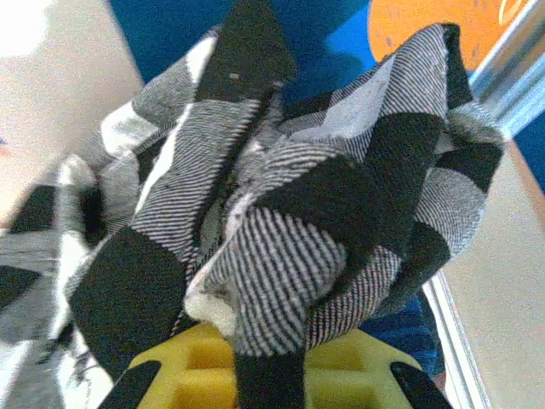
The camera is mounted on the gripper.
[INFO] the checked cloth @ 282,213 observed depth (centimetres): 5.2
[INFO] the spot at pixel 467,44 camera range (centimetres): 23.0
[INFO] the spot at pixel 206,165/the spot at pixel 30,147 closer to camera: spot at pixel 206,165
[INFO] distance camera to the spot at pixel 530,381 (centimetres): 27.3
[INFO] the spot at pixel 403,96 vs the spot at pixel 135,158 nearer: spot at pixel 403,96
[INFO] depth to the spot at pixel 220,149 (centimetres): 8.1
